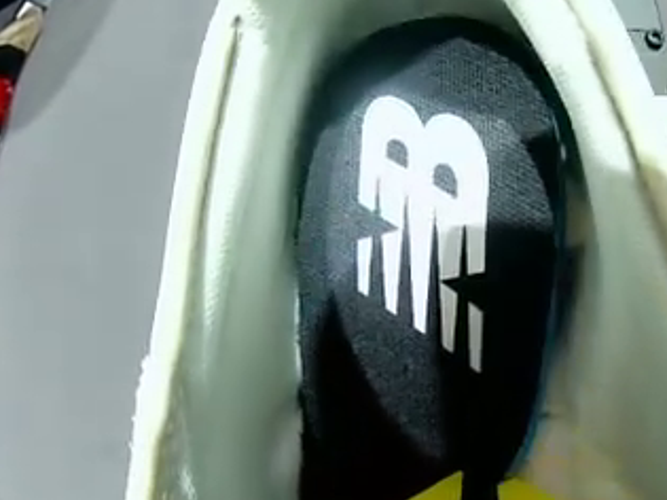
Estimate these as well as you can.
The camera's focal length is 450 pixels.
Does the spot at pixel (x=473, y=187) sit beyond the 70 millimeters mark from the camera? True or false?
True
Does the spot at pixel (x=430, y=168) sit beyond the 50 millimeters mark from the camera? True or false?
True
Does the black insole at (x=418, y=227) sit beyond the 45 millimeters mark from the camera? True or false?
True
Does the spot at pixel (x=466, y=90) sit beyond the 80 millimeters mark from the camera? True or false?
True
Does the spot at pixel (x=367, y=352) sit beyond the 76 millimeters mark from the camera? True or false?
True
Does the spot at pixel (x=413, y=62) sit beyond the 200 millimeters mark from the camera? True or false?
False
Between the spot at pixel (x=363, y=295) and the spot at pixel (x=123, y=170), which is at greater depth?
The spot at pixel (x=123, y=170)
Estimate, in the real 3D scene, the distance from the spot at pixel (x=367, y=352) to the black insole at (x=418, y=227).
31 millimeters
